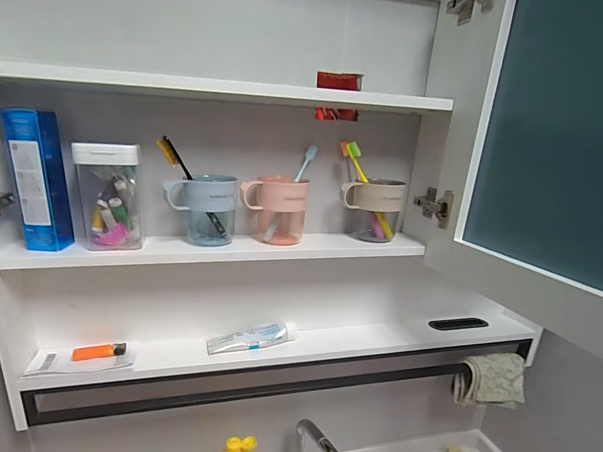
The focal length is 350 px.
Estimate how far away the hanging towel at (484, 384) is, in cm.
74.4
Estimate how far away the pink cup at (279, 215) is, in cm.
58.9
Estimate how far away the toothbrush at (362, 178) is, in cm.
60.4
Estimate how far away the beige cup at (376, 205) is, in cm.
62.1
